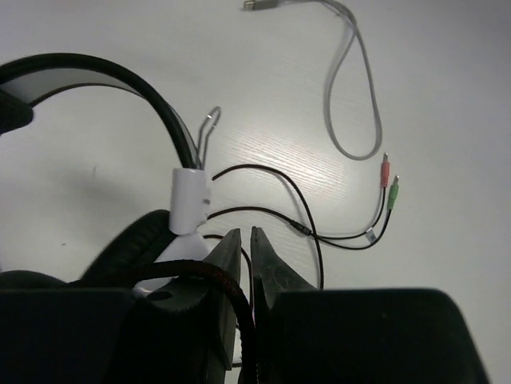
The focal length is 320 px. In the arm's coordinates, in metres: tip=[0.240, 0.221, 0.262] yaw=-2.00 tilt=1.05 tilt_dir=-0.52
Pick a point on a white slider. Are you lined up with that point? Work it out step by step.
White slider: pixel (190, 200)
Going straight down, the gripper lands at: (223, 242)
Gap right in the picture ~ -0.027 m
Gap up in the picture ~ 0.018 m
Picture right, in the arm's axes = (cos(yaw), sin(yaw)) = (cos(-2.00), sin(-2.00)) = (-0.416, -0.909)
Picture up, in the arm's axes = (-sin(yaw), cos(yaw)) = (0.909, -0.416)
Move = gap right * picture right + gap up * picture up = -0.027 * (-0.416, -0.909) + 0.018 * (0.909, -0.416) = (0.028, 0.017) m
Goal = tip + move = (0.240, 0.221) + (0.028, 0.017) = (0.268, 0.238) m
Distance to move = sqrt(0.028**2 + 0.017**2) = 0.033 m
Lined up (within 0.02 m)? 0.033 >= 0.02, so no
